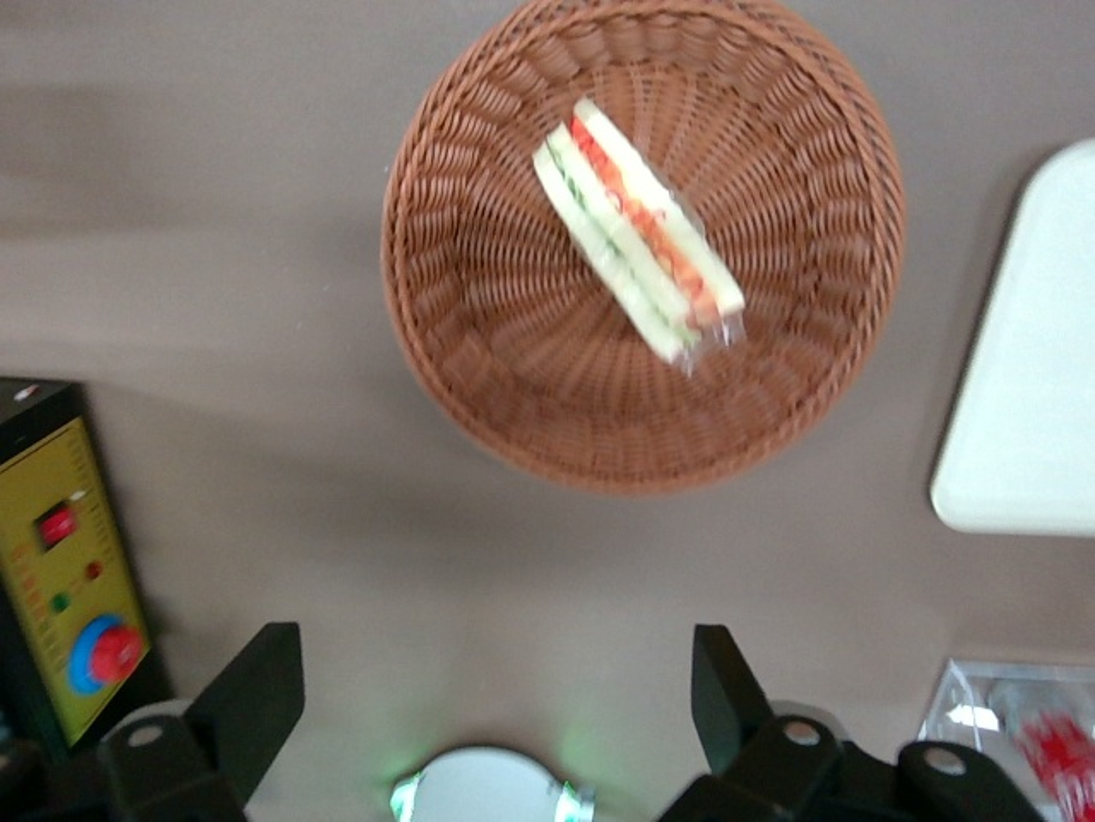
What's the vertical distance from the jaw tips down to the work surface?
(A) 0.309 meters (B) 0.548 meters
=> (A) 0.309 meters
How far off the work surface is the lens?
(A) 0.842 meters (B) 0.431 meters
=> (B) 0.431 meters
